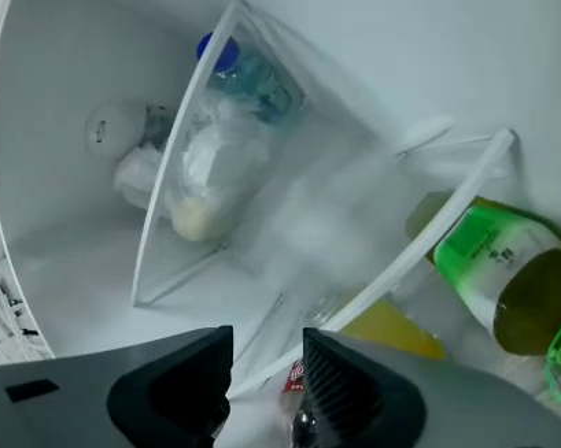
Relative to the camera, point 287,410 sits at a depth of 25.6 centimeters.
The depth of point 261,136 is 34.3 centimeters.
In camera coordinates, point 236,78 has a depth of 20.1 centimeters.
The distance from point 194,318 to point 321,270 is 27.8 centimeters.
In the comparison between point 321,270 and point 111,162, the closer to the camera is point 111,162.
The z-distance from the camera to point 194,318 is 32.6 centimeters.
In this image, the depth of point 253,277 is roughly 49.3 centimeters.
